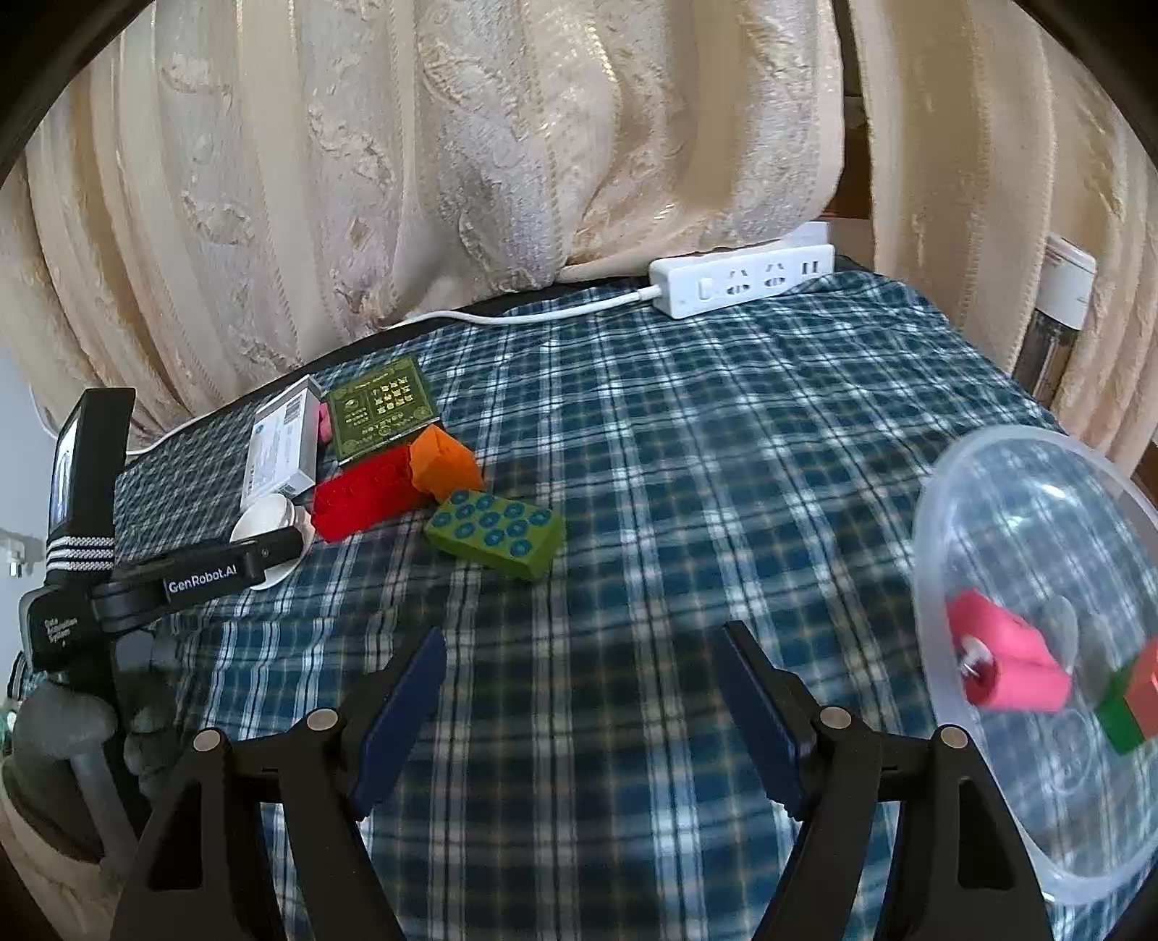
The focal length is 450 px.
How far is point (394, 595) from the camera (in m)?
0.194
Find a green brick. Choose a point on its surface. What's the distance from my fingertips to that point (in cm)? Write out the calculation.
Where the fingertips would meet: pixel (586, 632), depth ≈ 12.9 cm
Green brick: pixel (512, 537), depth ≈ 18.6 cm
Ahead = object depth - fingertip depth = 18.6 - 12.9 = 5.7 cm
Right of the fingertips ≈ -3.0 cm
Down from the fingertips ≈ -2.5 cm
Total distance = sqrt(ahead^2 + right^2 + down^2) = sqrt(5.7^2 + (-3.0)^2 + (-2.5)^2) = 6.9 cm
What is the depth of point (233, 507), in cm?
27.6
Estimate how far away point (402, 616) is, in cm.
18.4
